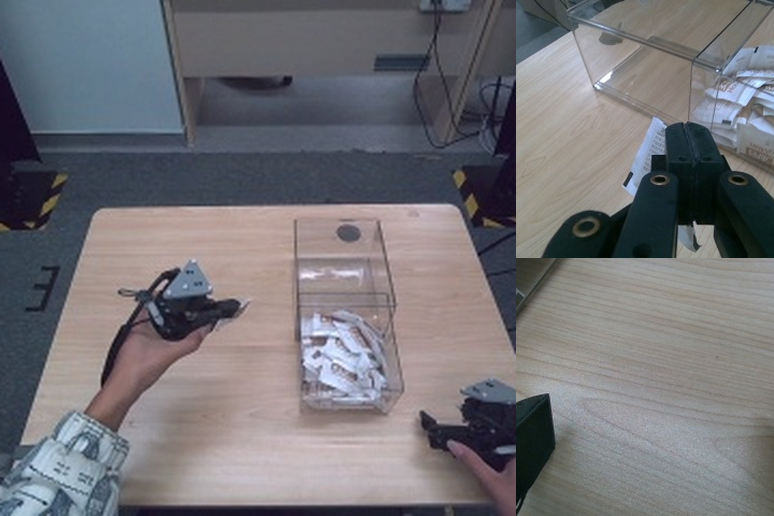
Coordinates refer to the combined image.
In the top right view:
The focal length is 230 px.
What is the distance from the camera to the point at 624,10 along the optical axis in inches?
12.44

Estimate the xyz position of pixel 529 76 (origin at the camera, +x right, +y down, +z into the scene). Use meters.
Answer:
(-0.179, -0.081, 0.373)

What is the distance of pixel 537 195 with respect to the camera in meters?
0.249

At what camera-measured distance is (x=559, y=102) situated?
33.1 centimetres

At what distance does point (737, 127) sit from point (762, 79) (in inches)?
2.57

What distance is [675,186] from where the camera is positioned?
2.74 inches

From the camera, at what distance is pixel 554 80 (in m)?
0.363

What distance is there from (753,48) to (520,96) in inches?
12.48

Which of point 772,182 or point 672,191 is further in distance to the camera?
point 772,182

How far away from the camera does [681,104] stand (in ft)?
0.818

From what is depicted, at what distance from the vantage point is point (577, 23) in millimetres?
254

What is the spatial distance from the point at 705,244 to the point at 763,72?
0.190 metres

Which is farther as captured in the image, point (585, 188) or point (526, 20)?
point (526, 20)

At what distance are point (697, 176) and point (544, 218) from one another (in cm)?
20.5

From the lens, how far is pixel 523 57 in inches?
57.21

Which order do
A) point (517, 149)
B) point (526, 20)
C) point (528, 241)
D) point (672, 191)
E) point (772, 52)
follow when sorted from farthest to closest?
point (526, 20) → point (517, 149) → point (772, 52) → point (528, 241) → point (672, 191)

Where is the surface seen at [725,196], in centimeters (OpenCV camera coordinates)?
(2.4, 2.0, 6.7)

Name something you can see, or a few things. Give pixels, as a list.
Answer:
- box (733,65)
